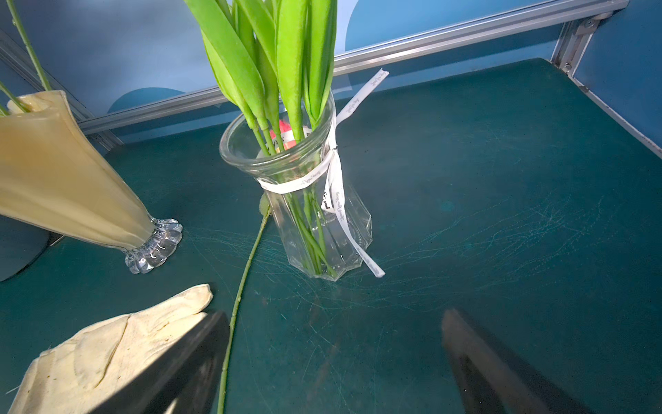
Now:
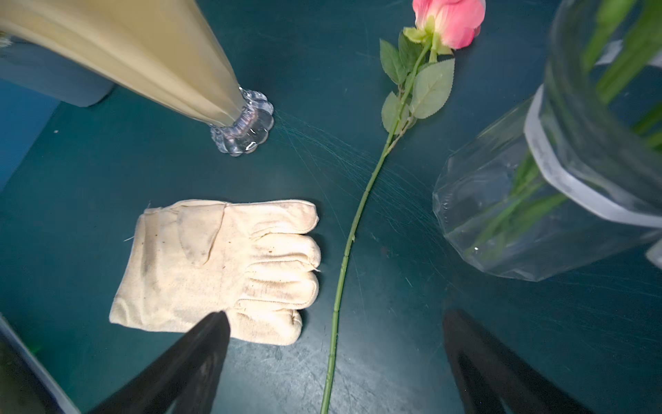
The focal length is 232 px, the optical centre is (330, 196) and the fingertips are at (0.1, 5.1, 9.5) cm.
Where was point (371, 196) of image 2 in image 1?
[253, 263]
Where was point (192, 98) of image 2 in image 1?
[103, 226]
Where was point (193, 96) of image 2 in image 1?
[103, 224]
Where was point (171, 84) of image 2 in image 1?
[83, 216]
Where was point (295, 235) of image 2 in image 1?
[190, 316]
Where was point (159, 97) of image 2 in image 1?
[72, 230]
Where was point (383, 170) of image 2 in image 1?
[262, 241]
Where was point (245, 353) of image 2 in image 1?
out of view
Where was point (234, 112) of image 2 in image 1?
[143, 235]
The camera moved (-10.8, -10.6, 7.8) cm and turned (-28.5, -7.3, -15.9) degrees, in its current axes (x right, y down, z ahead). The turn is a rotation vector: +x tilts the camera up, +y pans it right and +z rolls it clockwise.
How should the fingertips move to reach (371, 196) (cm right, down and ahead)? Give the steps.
Same point in image 1: (253, 263)
Lens distortion: small
With the camera's turn undone = (253, 263) rotated by (28.5, 7.3, 15.9) degrees = (286, 127)
Parallax in x = 286 - 371 = -85 px
Pixels from centre = 286 - 330 = -44 px
Depth = (focal length × move right - pixels from centre × move ahead) / parallax = (232 × (-10.8) - (-44) × 7.8) / (-85) = (-2505.6 - (-343.2)) / (-85) = -2162.4 / (-85) = 25.4 cm
Right of the camera = (x - centre x) × depth / focal length = (371 - 330) × 25.4 / 232 = 4.5 cm
Down from the camera = (y - centre y) × depth / focal length = (196 - 196) × 25.4 / 232 = 0.0 cm
From the fingertips = (right, down, depth) - fingertips = (4.5, 0.0, 25.4) - (0.1, 5.1, 9.5) = (4.4, -5.1, 15.9) cm
Between the fingers? no
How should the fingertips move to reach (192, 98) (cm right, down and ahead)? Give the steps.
Same point in image 1: (103, 226)
Lens distortion: small, but non-square pixels can throw off triangulation
Estimated depth ≈ 21.8 cm
Right of the camera ≈ -13.0 cm
Down from the camera ≈ -8.6 cm
From the fingertips = (right, down, depth) - fingertips = (-13.0, -8.6, 21.8) - (0.1, 5.1, 9.5) = (-13.1, -13.7, 12.3) cm
Between the fingers? no
